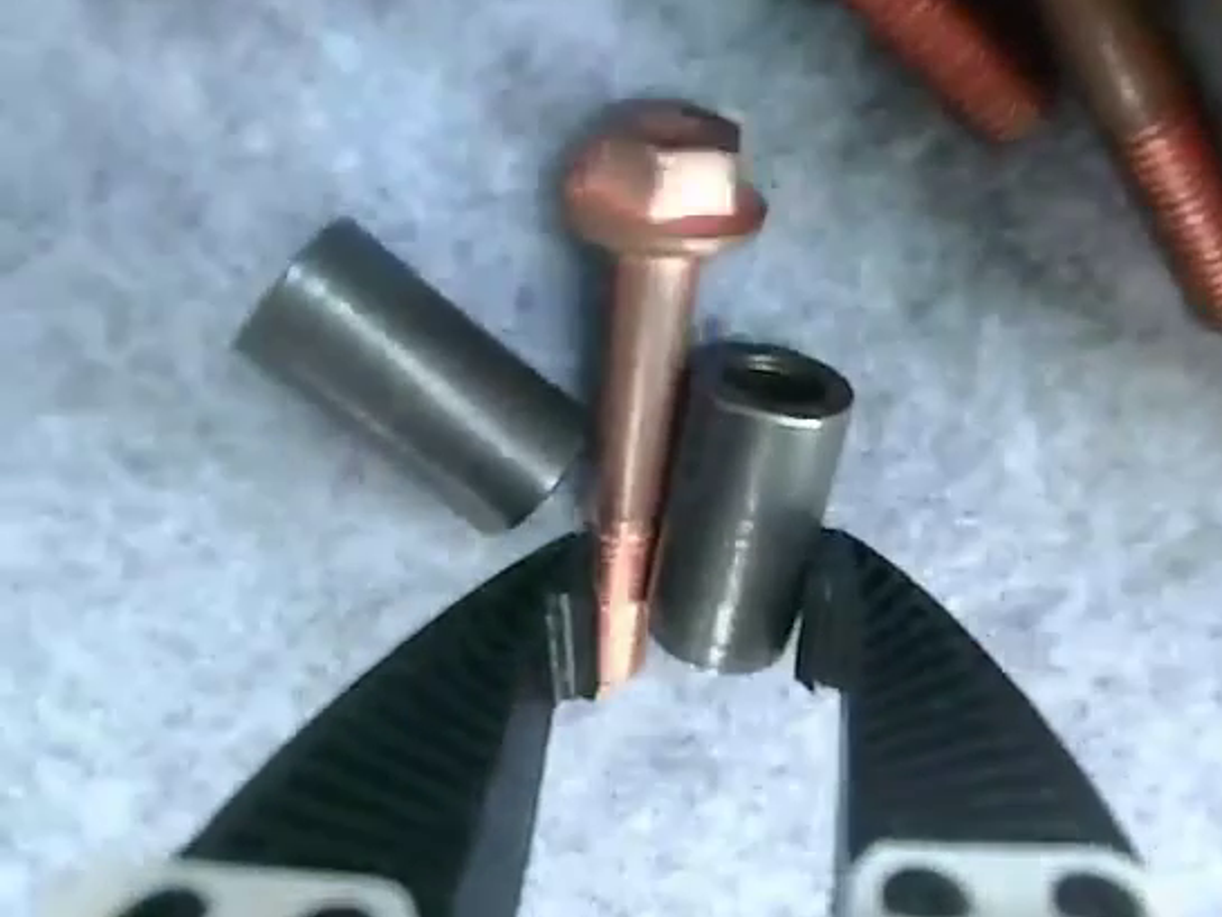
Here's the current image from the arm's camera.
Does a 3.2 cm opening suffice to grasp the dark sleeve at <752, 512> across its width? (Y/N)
Y
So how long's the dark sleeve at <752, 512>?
4.2 cm
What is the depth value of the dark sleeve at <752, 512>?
12.3 cm
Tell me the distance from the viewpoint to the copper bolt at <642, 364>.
12.4 cm
